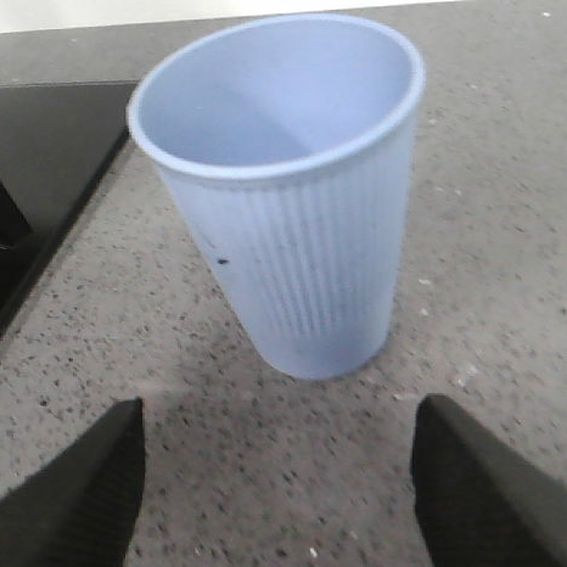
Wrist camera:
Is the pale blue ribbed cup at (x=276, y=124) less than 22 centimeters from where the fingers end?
yes
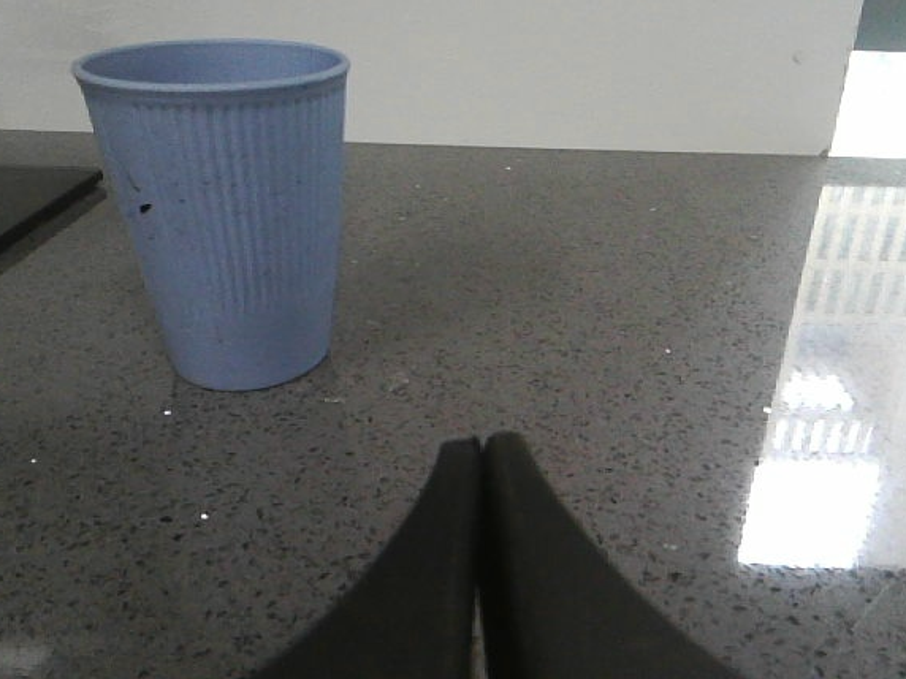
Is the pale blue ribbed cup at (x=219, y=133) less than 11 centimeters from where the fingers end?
no
